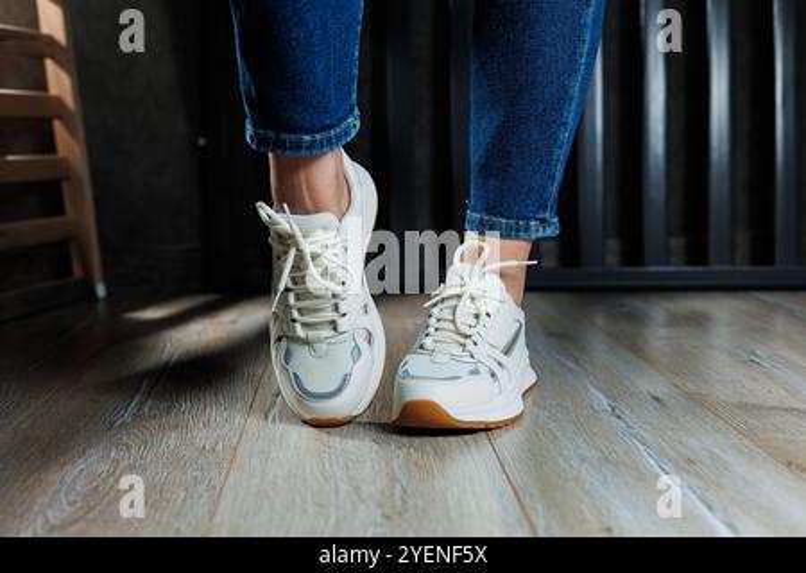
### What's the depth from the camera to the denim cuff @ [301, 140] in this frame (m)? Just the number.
1.29

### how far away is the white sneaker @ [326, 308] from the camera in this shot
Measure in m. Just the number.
1.36

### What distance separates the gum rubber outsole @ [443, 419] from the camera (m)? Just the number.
1.33

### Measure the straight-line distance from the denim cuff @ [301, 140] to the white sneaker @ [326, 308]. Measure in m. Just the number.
0.17

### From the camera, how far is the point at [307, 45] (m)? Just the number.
1.25

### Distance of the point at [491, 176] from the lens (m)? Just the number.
1.39

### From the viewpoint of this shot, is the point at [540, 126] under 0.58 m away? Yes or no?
No.

